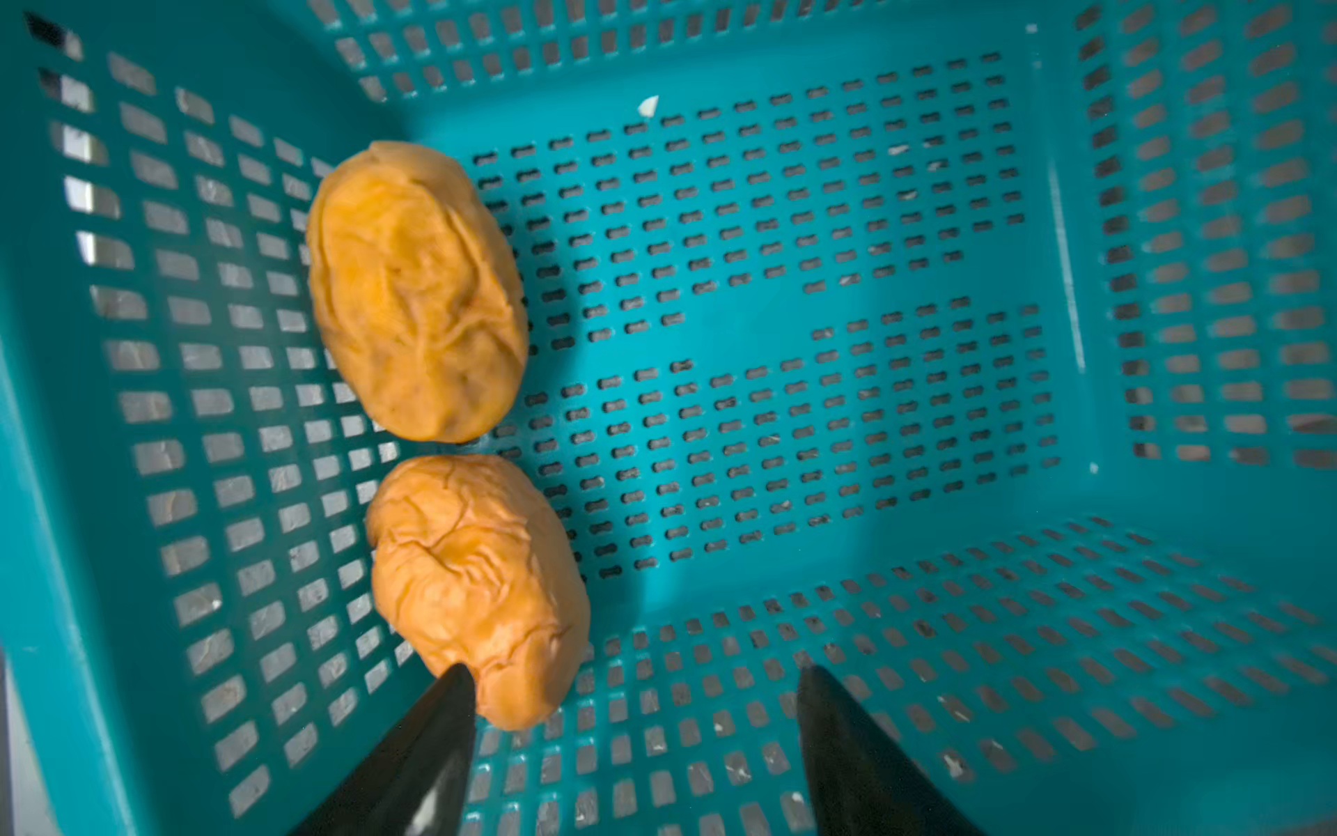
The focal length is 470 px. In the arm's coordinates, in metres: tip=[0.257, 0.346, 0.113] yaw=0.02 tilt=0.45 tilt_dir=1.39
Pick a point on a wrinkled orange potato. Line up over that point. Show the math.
Wrinkled orange potato: at (415, 280)
Spot straight below the gripper: (625, 542)
Offset right in the image ≈ -0.064 m
Offset up in the image ≈ 0.087 m
Image right, in the arm's axes = (cos(yaw), sin(yaw)) = (cos(0.02), sin(0.02)) = (1.000, 0.020)
Image up, in the arm's axes = (-sin(yaw), cos(yaw)) = (-0.020, 1.000)
Move = offset right × image right + offset up × image up = -0.064 × (1.000, 0.020) + 0.087 × (-0.020, 1.000) = (-0.066, 0.086) m
New position = tip + move = (0.257, 0.346) + (-0.066, 0.086) = (0.191, 0.432) m
Distance to move = √((-0.066)² + 0.086²) = 0.108 m
Lined up before moving (within 0.02 m)? 0.108 ≥ 0.02, so no
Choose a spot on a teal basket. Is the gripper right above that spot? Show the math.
Teal basket: at (921, 425)
Spot straight below the gripper: (625, 542)
Offset right in the image ≈ 0.127 m
Offset up in the image ≈ 0.046 m
Image right, in the arm's axes = (cos(yaw), sin(yaw)) = (cos(0.02), sin(0.02)) = (1.000, 0.020)
Image up, in the arm's axes = (-sin(yaw), cos(yaw)) = (-0.020, 1.000)
Move = offset right × image right + offset up × image up = 0.127 × (1.000, 0.020) + 0.046 × (-0.020, 1.000) = (0.126, 0.049) m
New position = tip + move = (0.257, 0.346) + (0.126, 0.049) = (0.383, 0.395) m
Distance to move = √(0.126² + 0.049²) = 0.135 m
Lined up (within 0.02 m)? 0.135 ≥ 0.02, so no
